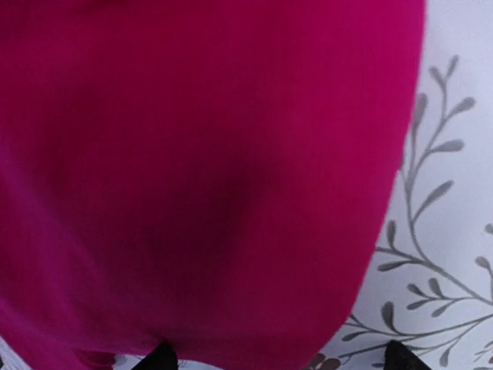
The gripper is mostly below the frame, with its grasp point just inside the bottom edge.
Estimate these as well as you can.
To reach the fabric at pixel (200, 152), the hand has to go left.
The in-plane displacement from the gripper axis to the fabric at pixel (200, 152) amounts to 1.9 centimeters to the left and 6.9 centimeters up.
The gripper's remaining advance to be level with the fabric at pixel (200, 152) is 0.7 centimeters.
